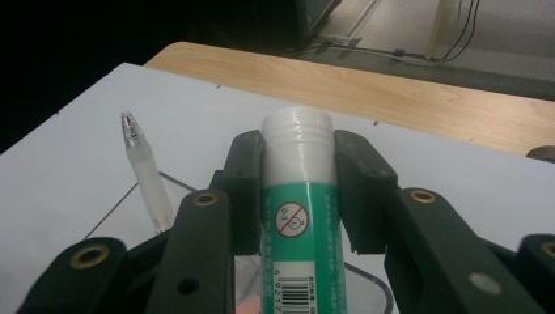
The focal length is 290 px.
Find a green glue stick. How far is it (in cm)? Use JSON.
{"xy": [299, 217], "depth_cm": 8.4}
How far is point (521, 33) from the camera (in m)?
1.406
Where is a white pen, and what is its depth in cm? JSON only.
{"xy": [138, 147], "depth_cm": 13.6}
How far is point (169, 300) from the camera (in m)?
0.045
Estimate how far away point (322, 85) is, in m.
0.362
